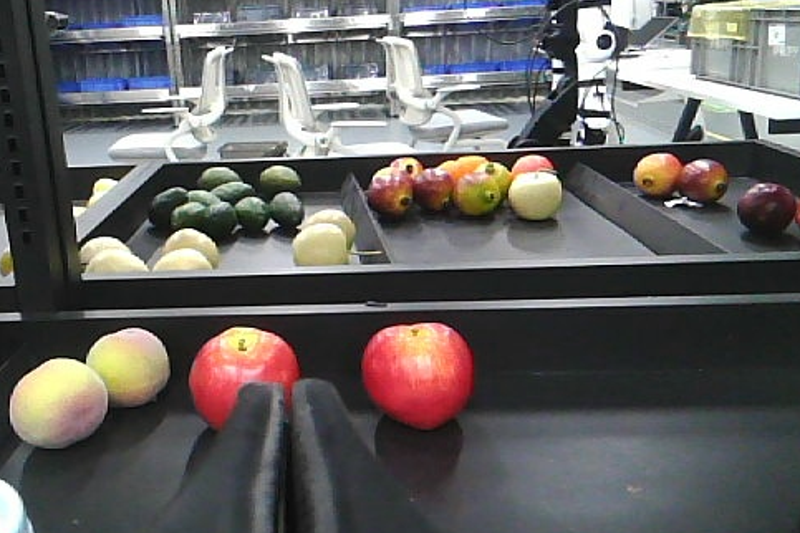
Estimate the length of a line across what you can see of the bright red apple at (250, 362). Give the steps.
Actual size: about 9.5 cm
Endpoints: (192, 395), (286, 343)
Apparent size = sqrt((286 - 192)^2 + (395 - 343)^2) = 107 px
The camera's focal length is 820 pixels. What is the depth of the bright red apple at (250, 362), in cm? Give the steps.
Depth = focal length * actual size / apparent size = 820 * 9.5 / 107 = 72.8 cm
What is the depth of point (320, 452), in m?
0.094
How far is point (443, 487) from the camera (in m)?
0.640
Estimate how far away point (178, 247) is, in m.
1.084
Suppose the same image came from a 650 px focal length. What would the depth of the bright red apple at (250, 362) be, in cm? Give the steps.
Depth = focal length * actual size / apparent size = 650 * 9.5 / 107 = 57.7 cm
